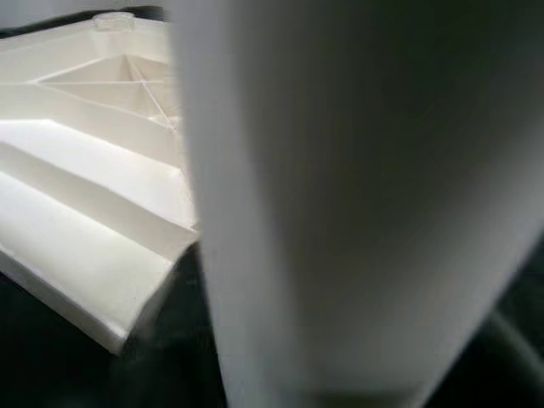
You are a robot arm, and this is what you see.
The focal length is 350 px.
camera-to-leg at x=358, y=196 distance (metres): 0.053
range to point x=465, y=221 (metres): 0.063
farthest of point x=215, y=123 and point x=405, y=108: point x=215, y=123
farther from lens, point x=507, y=231 or point x=280, y=269: point x=507, y=231
